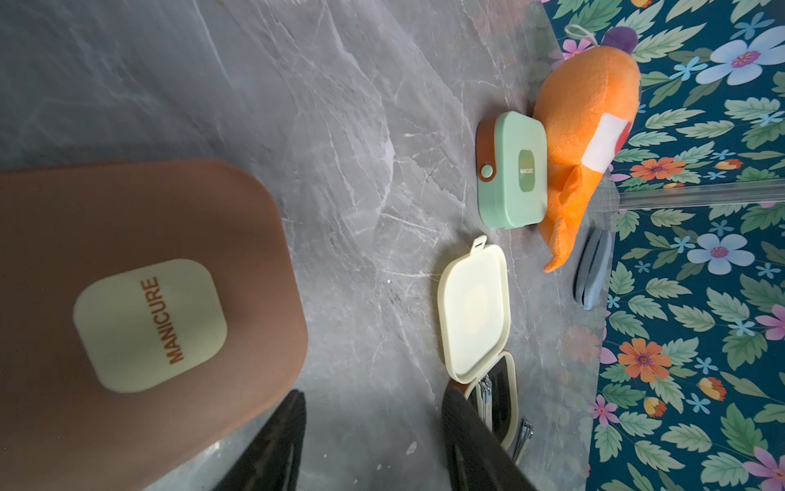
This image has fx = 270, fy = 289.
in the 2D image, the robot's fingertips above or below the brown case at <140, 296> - Below.
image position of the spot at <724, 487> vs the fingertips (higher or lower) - Lower.
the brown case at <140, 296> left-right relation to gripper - Left.
